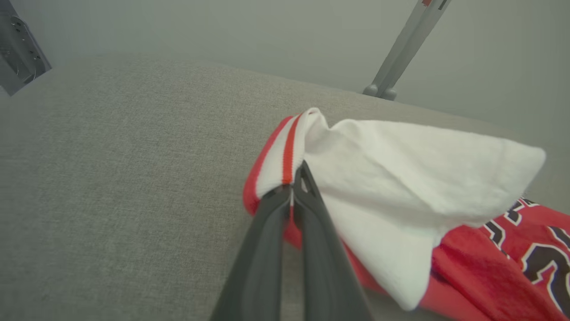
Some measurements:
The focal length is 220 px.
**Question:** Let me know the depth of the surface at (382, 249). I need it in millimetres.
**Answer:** Maybe 95 millimetres.

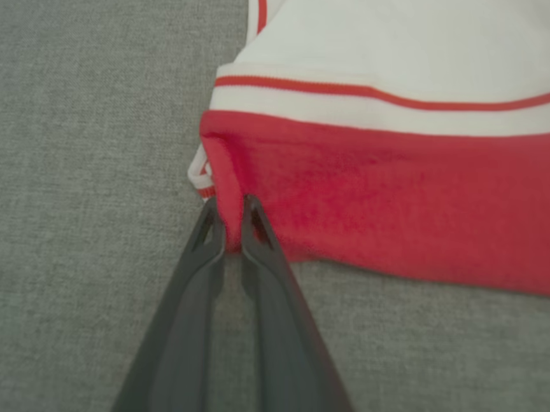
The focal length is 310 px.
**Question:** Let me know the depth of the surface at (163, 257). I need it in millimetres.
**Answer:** Maybe 96 millimetres.

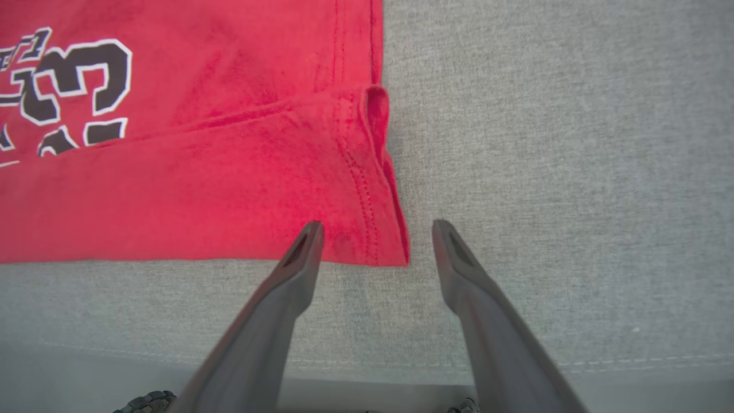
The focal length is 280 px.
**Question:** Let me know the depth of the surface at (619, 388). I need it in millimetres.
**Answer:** Maybe 116 millimetres.

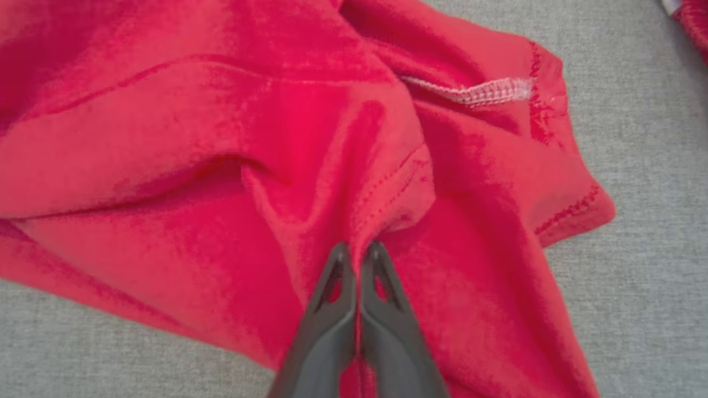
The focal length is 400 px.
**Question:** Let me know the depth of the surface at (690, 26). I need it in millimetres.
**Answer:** Maybe 164 millimetres.

